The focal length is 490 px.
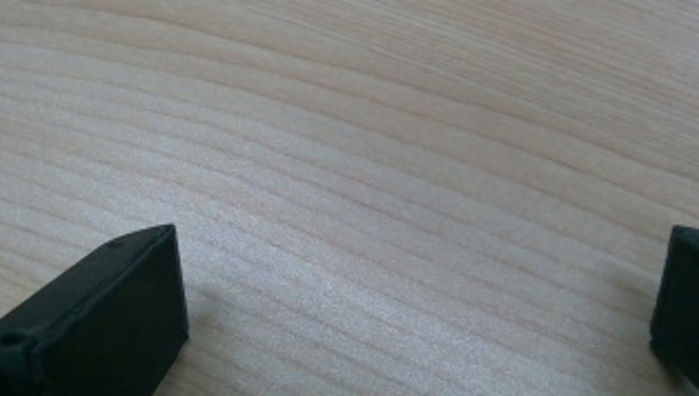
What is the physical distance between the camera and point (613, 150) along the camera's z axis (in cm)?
11.3

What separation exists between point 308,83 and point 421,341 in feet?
0.232

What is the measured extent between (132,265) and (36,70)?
0.093 m

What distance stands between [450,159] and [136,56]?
0.288 feet

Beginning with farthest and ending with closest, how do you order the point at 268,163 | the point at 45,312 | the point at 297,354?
the point at 268,163 → the point at 297,354 → the point at 45,312

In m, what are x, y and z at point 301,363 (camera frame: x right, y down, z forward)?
(-0.009, 0.032, 0.094)

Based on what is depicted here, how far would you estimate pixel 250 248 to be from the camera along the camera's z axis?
0.348 ft

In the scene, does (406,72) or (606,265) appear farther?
(406,72)

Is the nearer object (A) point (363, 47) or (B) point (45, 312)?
(B) point (45, 312)

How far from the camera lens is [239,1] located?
0.465 ft

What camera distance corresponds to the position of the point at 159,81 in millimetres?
129

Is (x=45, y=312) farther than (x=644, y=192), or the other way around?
(x=644, y=192)

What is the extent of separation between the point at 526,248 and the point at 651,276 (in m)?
0.026

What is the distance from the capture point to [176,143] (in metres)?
0.120

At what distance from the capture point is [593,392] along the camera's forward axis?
0.089m

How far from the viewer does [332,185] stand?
0.368 feet

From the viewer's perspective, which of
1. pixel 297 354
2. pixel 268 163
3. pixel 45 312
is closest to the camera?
pixel 45 312

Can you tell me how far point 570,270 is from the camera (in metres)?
0.100

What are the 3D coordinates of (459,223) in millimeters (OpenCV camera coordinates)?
(25, 6, 106)

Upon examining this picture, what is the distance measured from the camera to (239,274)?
0.340 feet

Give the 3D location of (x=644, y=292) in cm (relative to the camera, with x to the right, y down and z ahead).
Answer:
(6.1, 2.0, 9.7)

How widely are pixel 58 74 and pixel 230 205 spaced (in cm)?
6.3

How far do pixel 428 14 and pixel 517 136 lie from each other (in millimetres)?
46
